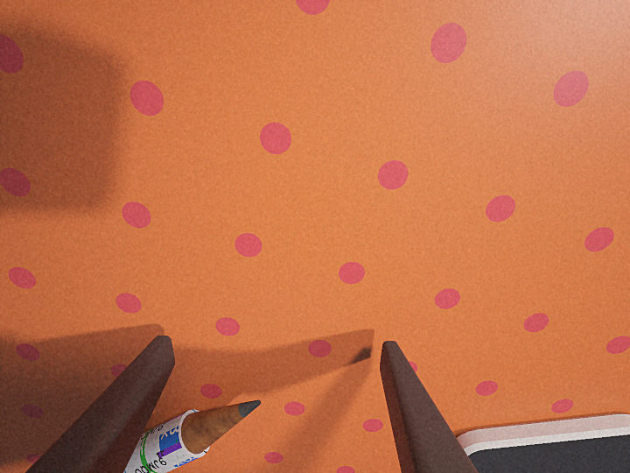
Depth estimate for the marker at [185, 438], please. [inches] about 4.8 in
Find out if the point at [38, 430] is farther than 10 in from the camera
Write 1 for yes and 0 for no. 0
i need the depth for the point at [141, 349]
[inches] about 4.7 in
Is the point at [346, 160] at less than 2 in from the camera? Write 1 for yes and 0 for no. 0
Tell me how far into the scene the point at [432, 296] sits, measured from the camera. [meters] about 0.110 m
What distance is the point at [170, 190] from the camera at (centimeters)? about 9.5 cm
